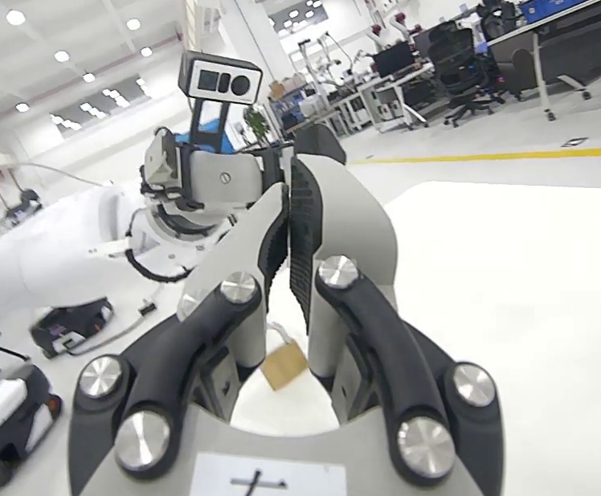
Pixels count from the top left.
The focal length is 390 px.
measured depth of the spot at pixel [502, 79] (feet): 12
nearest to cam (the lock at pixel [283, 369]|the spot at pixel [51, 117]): lock at pixel [283, 369]
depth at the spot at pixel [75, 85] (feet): 19
